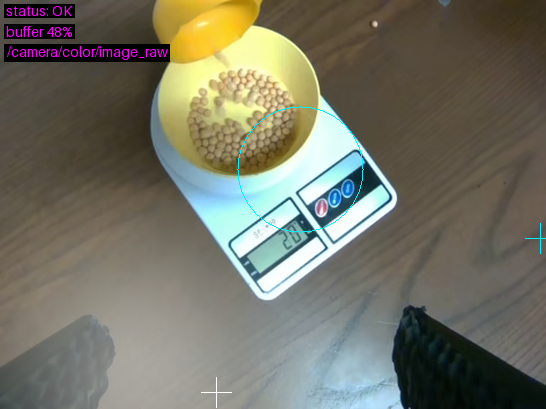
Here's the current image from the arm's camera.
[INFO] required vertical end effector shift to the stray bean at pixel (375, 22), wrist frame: Up by 74 mm.
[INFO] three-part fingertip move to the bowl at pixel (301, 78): Right by 38 mm / up by 34 mm / forward by 228 mm.
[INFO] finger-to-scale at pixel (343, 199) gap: 242 mm.
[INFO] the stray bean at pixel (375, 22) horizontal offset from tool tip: Right by 124 mm.
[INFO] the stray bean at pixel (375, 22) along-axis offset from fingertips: 340 mm.
